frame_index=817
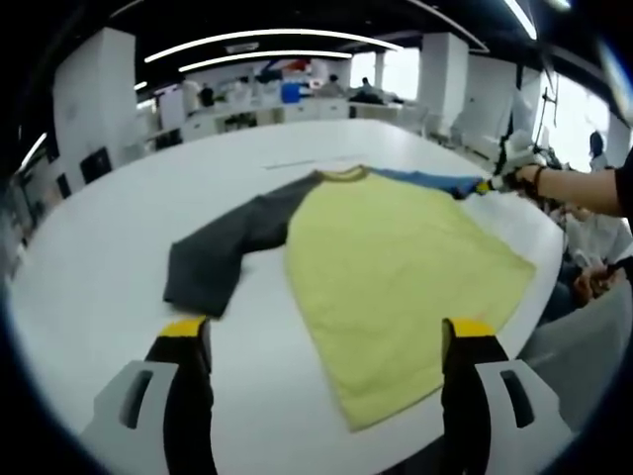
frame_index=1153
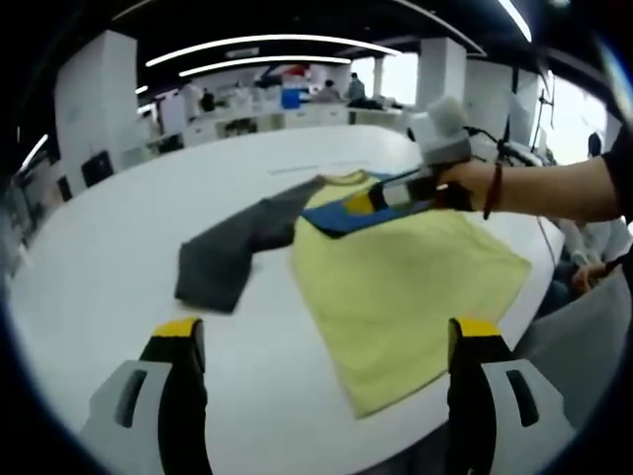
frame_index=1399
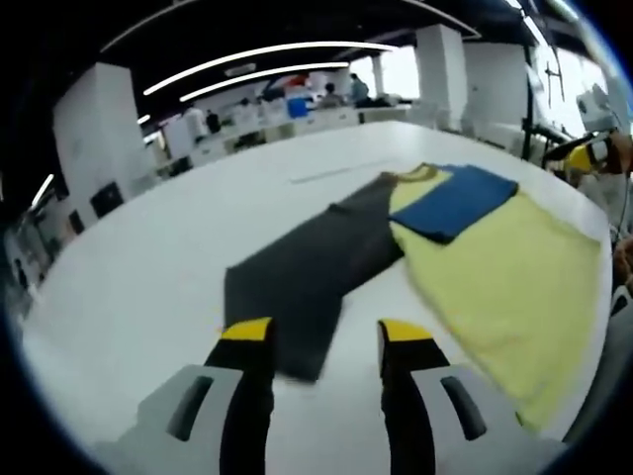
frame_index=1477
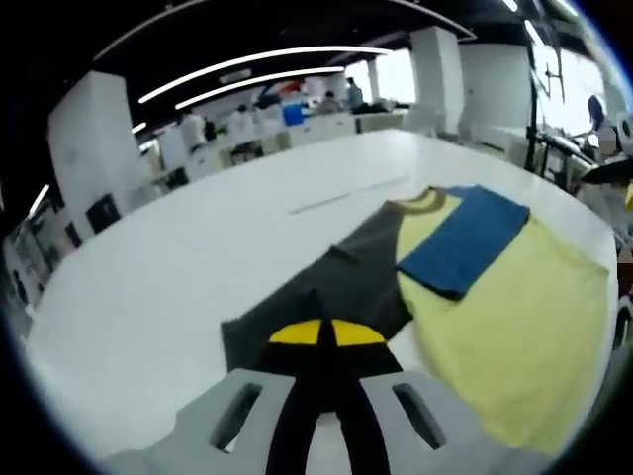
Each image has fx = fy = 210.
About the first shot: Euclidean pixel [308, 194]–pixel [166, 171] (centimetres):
58.0
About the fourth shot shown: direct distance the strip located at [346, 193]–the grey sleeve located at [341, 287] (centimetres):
24.4
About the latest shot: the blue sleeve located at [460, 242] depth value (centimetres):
25.0
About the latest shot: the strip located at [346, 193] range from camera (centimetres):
43.0
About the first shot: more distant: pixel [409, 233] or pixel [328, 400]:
pixel [409, 233]
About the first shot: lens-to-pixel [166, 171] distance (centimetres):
56.9
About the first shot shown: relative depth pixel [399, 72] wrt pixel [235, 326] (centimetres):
360.0
